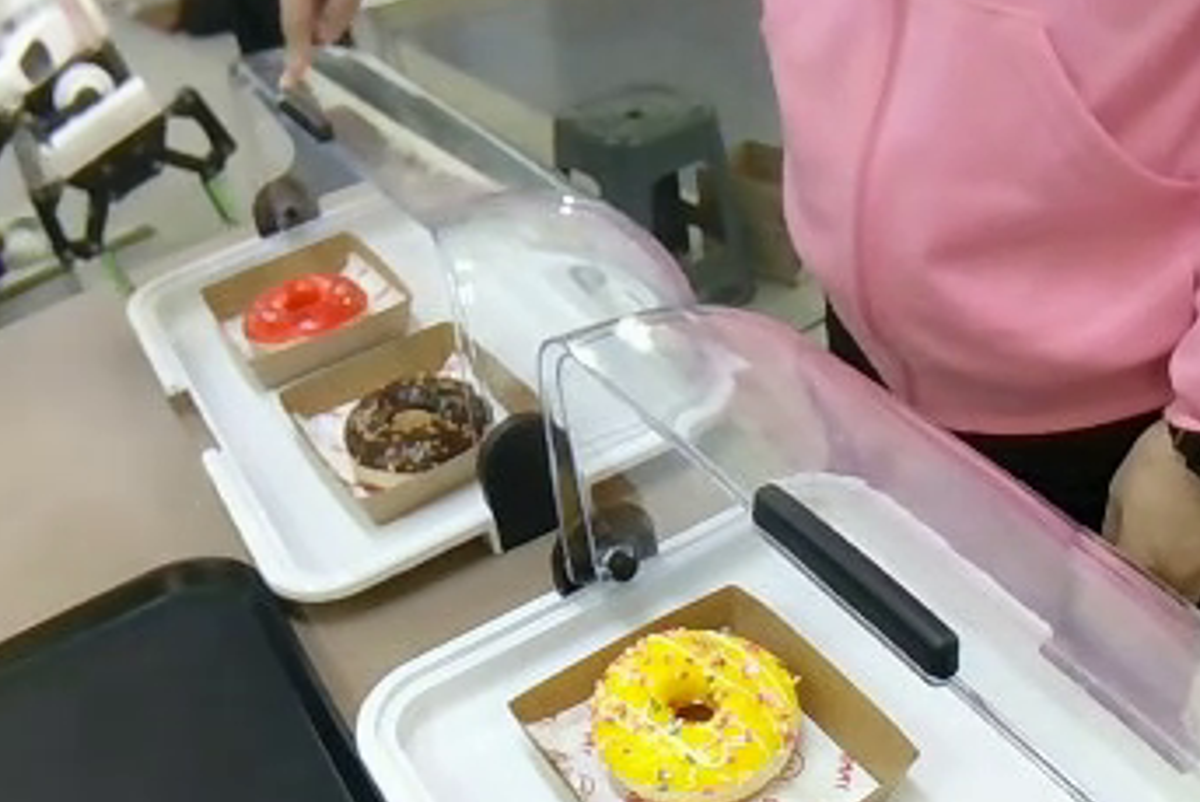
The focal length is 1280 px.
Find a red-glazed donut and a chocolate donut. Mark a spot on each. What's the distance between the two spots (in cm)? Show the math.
Red-glazed donut: at (309, 306), depth ≈ 84.3 cm
Chocolate donut: at (411, 425), depth ≈ 74.1 cm
Offset across the image ≈ 12.8 cm
Depth offset = 84.3 - 74.1 = 10.2 cm
Distance = sqrt(offset across the image^2 + depth offset^2) = sqrt(12.8^2 + 10.2^2) = 16.4 cm
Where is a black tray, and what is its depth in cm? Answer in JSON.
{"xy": [145, 751], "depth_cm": 62.7}
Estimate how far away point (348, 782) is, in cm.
58.9
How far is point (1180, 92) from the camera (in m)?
0.51
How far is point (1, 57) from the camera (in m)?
0.69
